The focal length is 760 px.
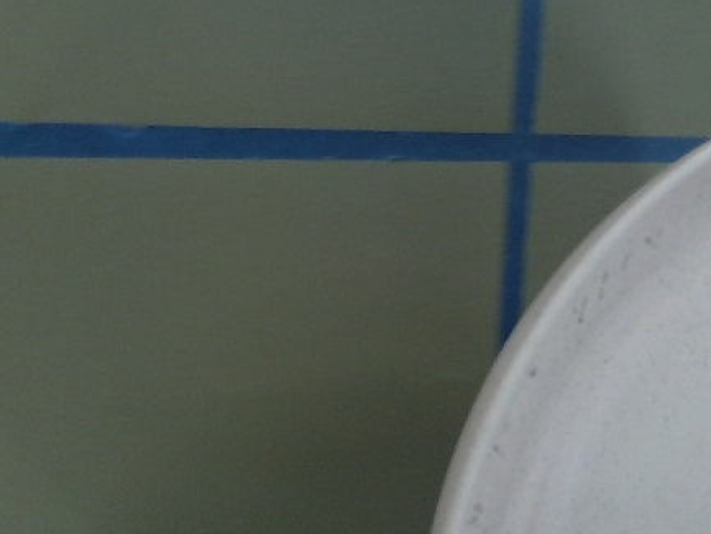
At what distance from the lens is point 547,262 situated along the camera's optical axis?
28.2cm

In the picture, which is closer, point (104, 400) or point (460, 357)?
point (104, 400)

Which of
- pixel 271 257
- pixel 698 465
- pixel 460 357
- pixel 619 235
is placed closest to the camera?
pixel 619 235

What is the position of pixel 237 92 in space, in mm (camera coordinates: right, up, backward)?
(-37, 55, -239)

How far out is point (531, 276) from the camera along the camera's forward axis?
28.1cm

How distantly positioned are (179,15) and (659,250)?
0.503ft

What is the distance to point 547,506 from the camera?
0.587ft

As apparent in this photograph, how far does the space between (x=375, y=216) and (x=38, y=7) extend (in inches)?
4.71

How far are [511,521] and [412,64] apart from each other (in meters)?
0.152

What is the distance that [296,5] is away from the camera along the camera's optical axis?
0.242 meters

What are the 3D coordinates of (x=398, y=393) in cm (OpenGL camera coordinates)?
(1.5, -4.4, -26.8)

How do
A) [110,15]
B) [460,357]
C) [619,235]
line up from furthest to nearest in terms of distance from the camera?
1. [460,357]
2. [110,15]
3. [619,235]

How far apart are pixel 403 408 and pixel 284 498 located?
0.050 metres

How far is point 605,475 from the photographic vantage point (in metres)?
0.185

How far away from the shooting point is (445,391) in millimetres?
274

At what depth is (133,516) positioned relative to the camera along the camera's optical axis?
244 millimetres

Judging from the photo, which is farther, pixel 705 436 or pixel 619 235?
pixel 705 436

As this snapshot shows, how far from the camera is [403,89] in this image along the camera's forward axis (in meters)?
0.257

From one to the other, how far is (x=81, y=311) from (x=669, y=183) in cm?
16.8

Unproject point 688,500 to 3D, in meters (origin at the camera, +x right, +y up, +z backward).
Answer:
(0.085, -0.059, -0.194)

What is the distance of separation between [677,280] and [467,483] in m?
0.076

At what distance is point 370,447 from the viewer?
0.874ft
